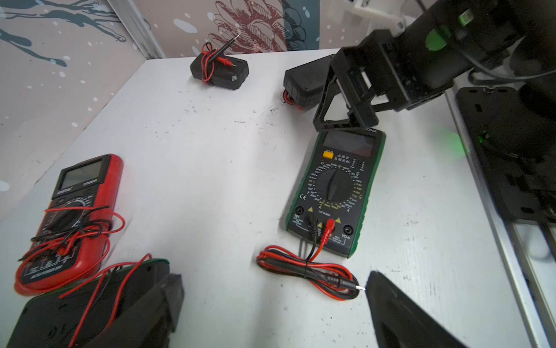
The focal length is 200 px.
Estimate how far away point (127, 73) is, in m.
0.569
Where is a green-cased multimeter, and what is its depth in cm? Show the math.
Position in the image: (334, 189)
Edges: (303, 177), (368, 195)
Span in pixels = sqrt((368 - 303)**2 + (195 - 177)**2) = 67 px
Physical span ~ 7.7 cm
Depth = focal length * physical span / span in pixels = 200 * 7.7 / 67 = 23.0 cm
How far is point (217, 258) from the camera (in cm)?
24.0
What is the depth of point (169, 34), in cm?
57.0
